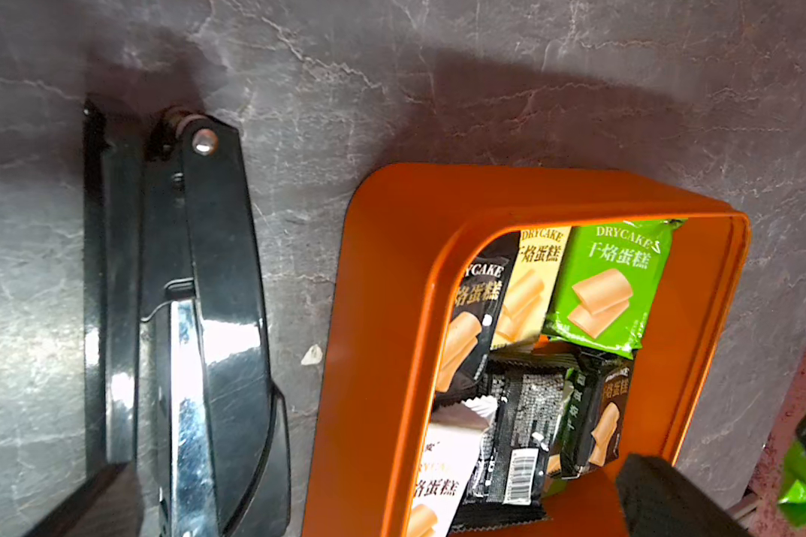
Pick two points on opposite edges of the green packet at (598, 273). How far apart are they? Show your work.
Physical span ≈ 4.7 cm
Edge pixels: (563, 262), (655, 291)
Span in pixels = √((655 − 563)² + (291 − 262)²) = 96 px
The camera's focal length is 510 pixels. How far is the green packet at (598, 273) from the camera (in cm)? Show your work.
Depth = focal length × physical span ÷ span in pixels = 510 × 4.7 ÷ 96 = 25.0 cm
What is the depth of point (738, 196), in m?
0.350
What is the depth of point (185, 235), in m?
0.131
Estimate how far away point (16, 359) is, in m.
0.141
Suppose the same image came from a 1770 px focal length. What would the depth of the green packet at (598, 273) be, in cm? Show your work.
Depth = focal length × physical span ÷ span in pixels = 1770 × 4.7 ÷ 96 = 86.7 cm
